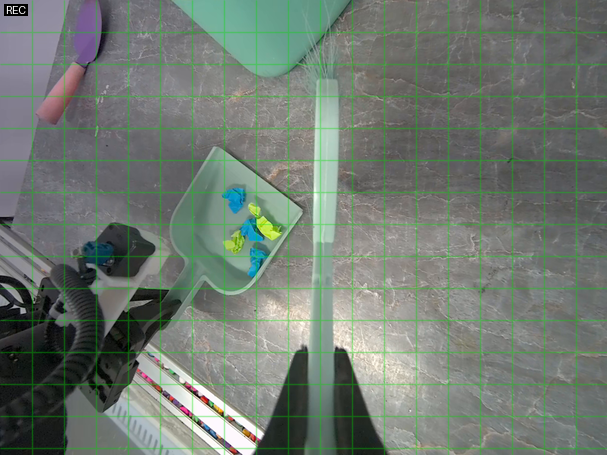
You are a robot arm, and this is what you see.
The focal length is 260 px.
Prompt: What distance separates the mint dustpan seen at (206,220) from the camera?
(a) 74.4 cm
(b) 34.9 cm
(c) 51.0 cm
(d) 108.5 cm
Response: b

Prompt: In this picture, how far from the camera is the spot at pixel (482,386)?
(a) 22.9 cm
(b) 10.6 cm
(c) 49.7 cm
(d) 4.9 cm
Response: a

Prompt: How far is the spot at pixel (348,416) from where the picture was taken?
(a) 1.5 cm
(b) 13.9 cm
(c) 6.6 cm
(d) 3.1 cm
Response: c

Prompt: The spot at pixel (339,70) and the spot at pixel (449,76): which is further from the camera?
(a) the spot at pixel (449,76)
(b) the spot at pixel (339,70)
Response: b

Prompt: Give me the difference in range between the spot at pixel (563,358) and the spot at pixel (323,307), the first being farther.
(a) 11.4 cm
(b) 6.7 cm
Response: a

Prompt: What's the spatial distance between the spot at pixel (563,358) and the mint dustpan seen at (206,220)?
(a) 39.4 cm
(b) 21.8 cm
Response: a

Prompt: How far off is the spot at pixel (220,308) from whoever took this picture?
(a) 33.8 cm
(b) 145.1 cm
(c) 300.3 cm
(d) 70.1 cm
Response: a

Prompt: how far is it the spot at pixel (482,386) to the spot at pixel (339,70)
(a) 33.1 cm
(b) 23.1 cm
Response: a

